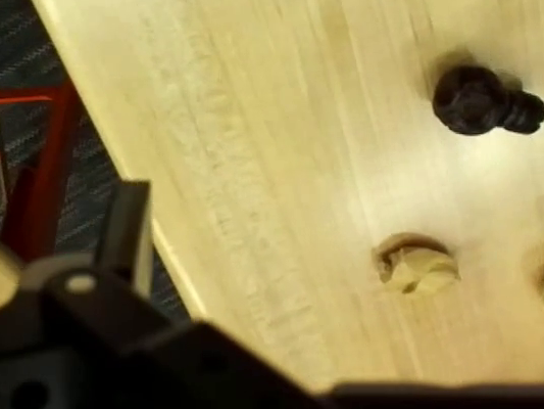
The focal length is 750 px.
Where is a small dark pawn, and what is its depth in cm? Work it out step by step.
Location: (480, 99)
Opposite edges: (432, 100), (542, 100)
Apparent span = 542 - 432 = 110 px
Actual span: about 4.1 cm
Depth = focal length * actual span / apparent span = 750 * 4.1 / 110 = 28.0 cm
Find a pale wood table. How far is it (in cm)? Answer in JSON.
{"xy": [272, 28], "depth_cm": 27.1}
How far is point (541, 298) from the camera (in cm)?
34.6
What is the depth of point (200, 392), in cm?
8.4
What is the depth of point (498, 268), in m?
0.335
